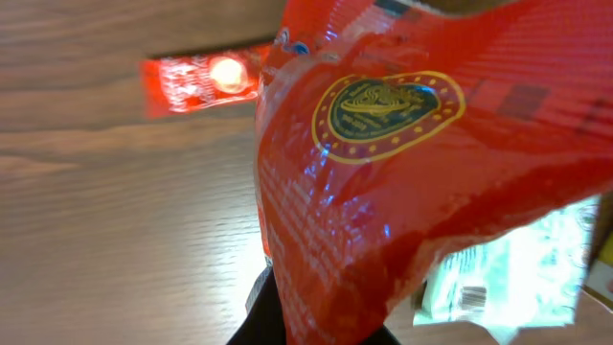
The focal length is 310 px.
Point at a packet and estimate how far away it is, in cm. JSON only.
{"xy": [196, 81], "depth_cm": 16.9}
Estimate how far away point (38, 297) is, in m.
0.216
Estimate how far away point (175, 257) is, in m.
0.202
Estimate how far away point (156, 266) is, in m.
0.204
